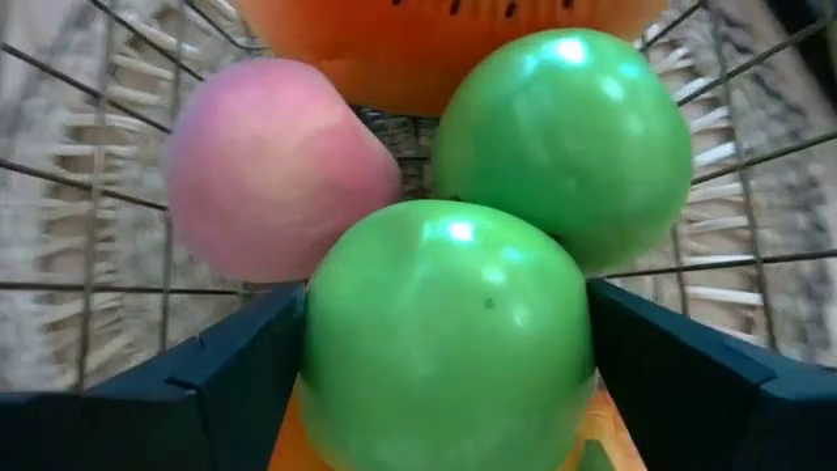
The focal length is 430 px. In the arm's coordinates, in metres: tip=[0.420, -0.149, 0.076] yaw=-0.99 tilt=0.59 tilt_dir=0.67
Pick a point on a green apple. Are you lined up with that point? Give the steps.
Green apple: pixel (445, 334)
Where the gripper would land: (459, 308)
Error right in the image ~ -0.004 m
Error up in the image ~ -0.007 m
Image right, in the arm's axes = (cos(yaw), sin(yaw)) = (cos(-0.99), sin(-0.99)) = (0.549, -0.836)
Image up, in the arm's axes = (-sin(yaw), cos(yaw)) = (0.836, 0.549)
Move = error right * image right + error up * image up = -0.004 * (0.549, -0.836) + (-0.007) * (0.836, 0.549) = (-0.008, 0.000) m
Goal = tip + move = (0.420, -0.149) + (-0.008, 0.000) = (0.412, -0.149) m
Length of the move = sqrt((-0.008)**2 + 0.000**2) = 0.008 m
Lined up (within 0.02 m)? 0.008 < 0.02, so yes
